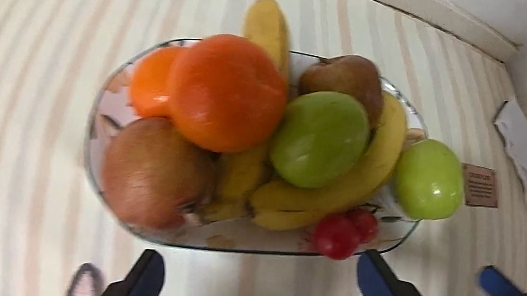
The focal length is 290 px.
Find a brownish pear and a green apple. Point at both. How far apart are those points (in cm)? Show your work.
Brownish pear: at (345, 79), depth ≈ 17.9 cm
Green apple: at (318, 138), depth ≈ 15.2 cm
Difference across the image ≈ 5.0 cm
Depth difference = 17.9 - 15.2 = 2.7 cm
Straight-line distance = √(difference across the image² + depth difference²) = √(5.0² + 2.7²) = 5.7 cm
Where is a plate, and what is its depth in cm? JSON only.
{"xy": [94, 116], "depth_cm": 18.2}
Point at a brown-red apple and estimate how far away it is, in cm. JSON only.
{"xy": [158, 174], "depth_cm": 14.1}
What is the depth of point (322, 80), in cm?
18.6
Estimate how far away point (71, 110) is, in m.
0.207
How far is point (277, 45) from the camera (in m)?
0.188
